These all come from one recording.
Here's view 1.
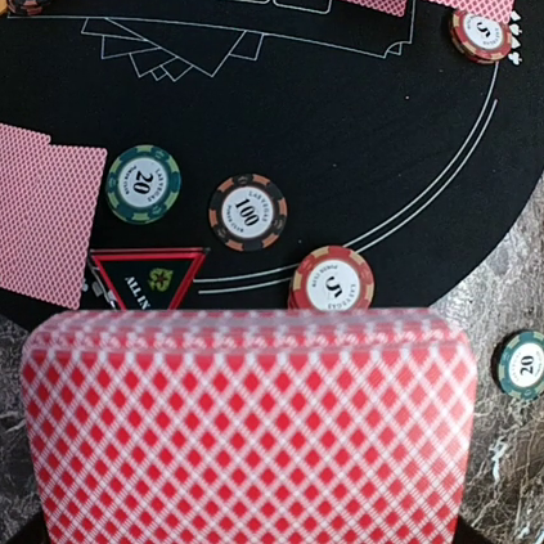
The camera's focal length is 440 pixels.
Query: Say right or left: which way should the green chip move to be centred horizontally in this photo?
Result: Right.
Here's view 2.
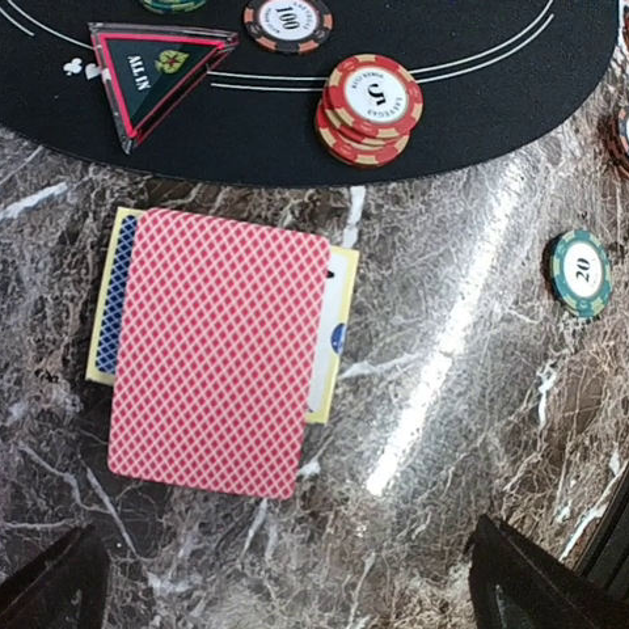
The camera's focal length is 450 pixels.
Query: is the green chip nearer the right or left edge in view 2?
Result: Right.
